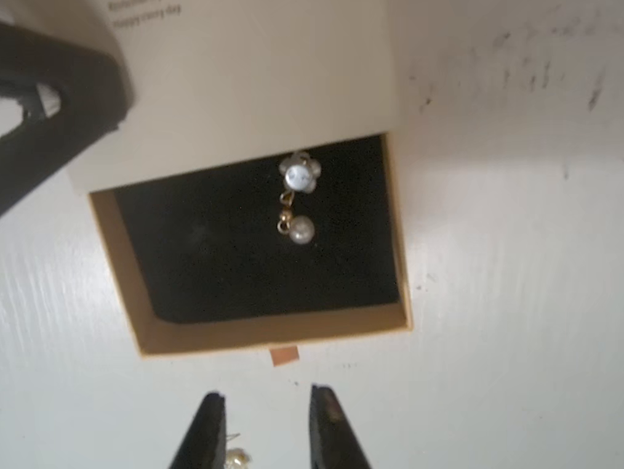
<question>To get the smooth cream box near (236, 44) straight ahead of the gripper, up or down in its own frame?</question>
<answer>Move the gripper up.</answer>
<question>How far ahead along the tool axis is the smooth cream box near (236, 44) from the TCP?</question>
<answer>Around 4.3 cm forward.</answer>
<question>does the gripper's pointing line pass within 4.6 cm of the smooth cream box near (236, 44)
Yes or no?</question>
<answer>no</answer>
